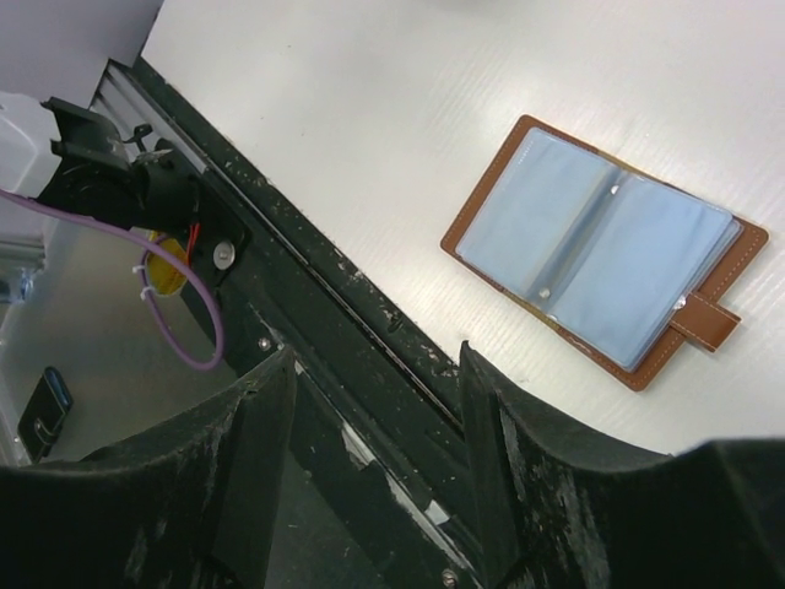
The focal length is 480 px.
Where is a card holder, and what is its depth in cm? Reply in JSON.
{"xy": [608, 252], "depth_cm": 27.2}
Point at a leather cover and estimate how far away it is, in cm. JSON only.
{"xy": [702, 322], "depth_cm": 24.2}
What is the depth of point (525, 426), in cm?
8.5
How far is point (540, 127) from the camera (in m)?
0.310
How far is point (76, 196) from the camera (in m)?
0.389
